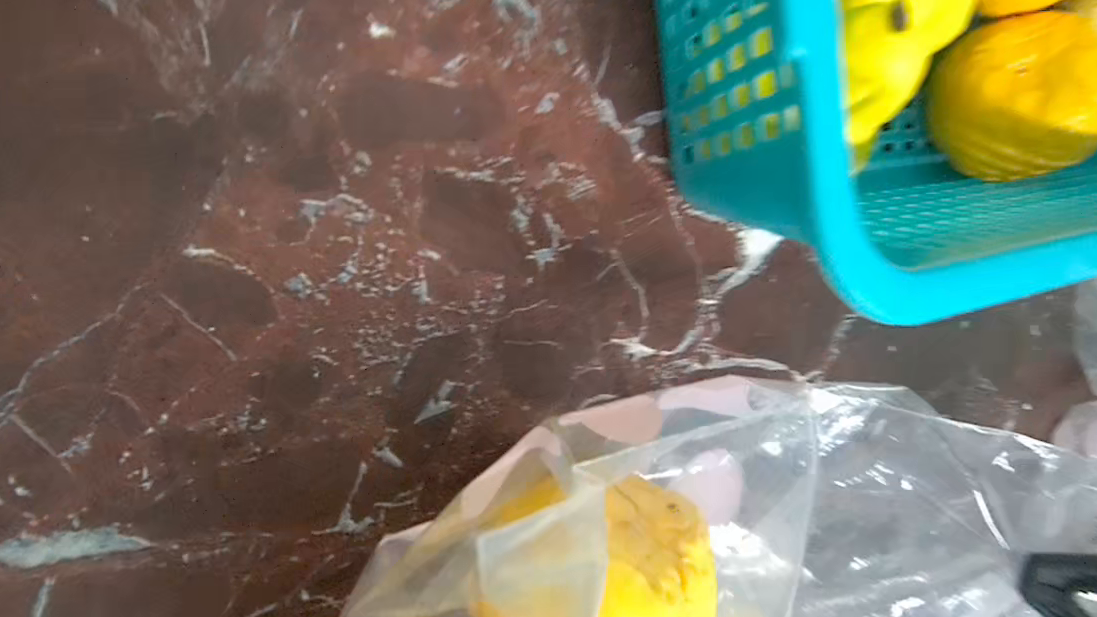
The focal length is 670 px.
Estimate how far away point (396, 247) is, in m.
0.21
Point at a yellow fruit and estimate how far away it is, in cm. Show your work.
Pixel: (1029, 82)
Edge pixels: (1009, 18), (1042, 173)
Span in the image = √((1042 − 1009)² + (173 − 18)²) = 158 px
Actual span ≈ 6.4 cm
Distance from the camera = focal length × actual span ÷ span in the image = 670 × 6.4 ÷ 158 = 27.1 cm
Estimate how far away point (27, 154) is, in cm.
17.1
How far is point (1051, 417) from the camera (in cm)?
39.5
